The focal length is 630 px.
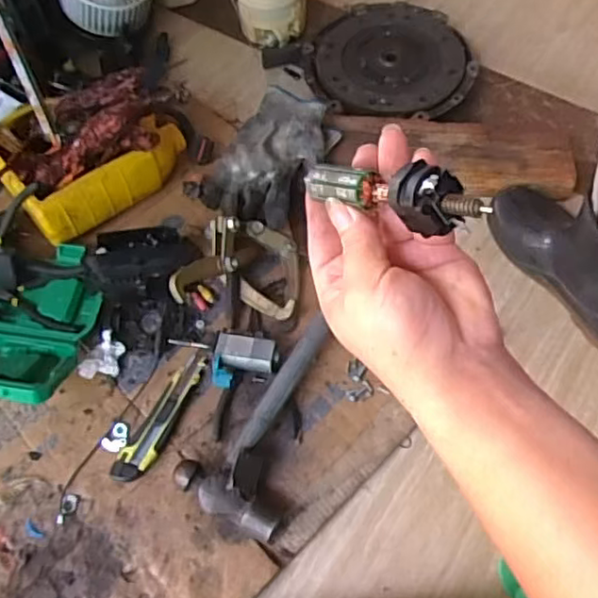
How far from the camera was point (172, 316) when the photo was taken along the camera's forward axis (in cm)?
79.0

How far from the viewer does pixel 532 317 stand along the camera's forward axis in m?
0.769

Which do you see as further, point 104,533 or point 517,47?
point 517,47

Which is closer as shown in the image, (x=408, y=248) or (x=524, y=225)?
(x=408, y=248)

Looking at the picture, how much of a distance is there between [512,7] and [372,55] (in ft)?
0.903

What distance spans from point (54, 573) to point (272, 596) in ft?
0.760

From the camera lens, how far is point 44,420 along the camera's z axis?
737mm

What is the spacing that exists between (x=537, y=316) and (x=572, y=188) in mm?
187

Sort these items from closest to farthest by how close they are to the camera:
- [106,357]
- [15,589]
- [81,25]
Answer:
[15,589], [106,357], [81,25]

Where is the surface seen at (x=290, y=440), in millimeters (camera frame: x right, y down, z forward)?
(-9, 160, 711)

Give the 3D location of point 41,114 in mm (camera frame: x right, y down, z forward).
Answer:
(-317, -227, 772)

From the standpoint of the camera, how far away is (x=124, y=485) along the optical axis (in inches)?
27.39

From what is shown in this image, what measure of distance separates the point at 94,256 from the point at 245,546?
379 millimetres

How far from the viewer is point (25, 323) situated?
2.543 feet

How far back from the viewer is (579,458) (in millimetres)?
277

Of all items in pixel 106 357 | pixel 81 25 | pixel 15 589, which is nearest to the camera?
pixel 15 589

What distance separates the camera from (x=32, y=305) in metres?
0.801

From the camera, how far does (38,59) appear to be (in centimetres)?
90.5

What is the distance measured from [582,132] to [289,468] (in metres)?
0.617

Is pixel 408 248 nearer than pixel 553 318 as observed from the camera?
Yes

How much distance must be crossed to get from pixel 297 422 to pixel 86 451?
9.56 inches

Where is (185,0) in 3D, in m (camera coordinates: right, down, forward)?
(-0.197, -0.518, 1.087)

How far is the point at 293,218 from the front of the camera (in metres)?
0.808
